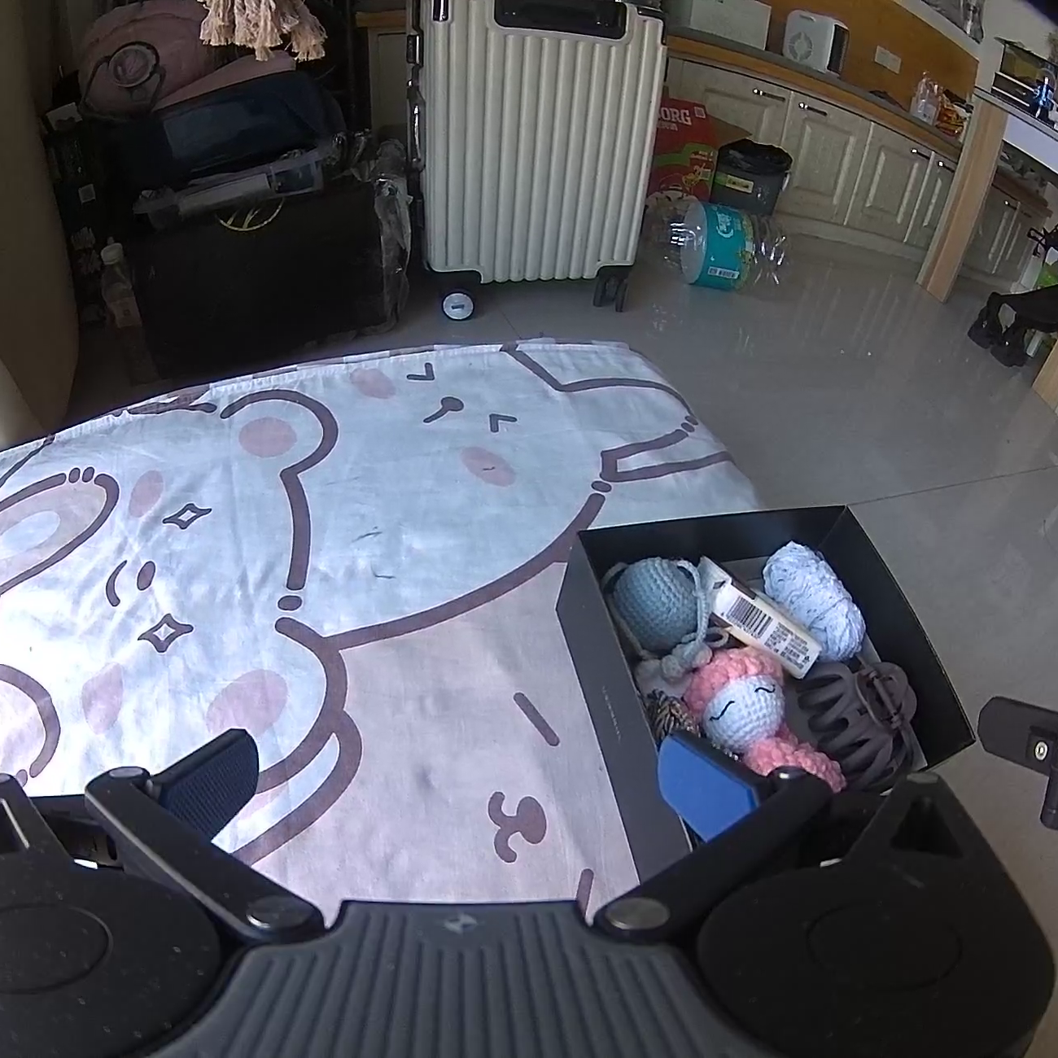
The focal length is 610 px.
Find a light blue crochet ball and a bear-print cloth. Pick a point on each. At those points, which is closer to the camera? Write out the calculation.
Light blue crochet ball: pixel (652, 596), depth ≈ 30.5 cm
Bear-print cloth: pixel (326, 556), depth ≈ 38.5 cm
Depths: 30.5 < 38.5
Closer: light blue crochet ball
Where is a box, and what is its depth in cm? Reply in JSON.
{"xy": [728, 538], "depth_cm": 33.7}
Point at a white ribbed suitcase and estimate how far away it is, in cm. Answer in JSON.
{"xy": [534, 115], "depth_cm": 64.3}
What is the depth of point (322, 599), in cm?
36.4
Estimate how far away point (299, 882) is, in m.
0.27
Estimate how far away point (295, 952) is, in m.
0.05
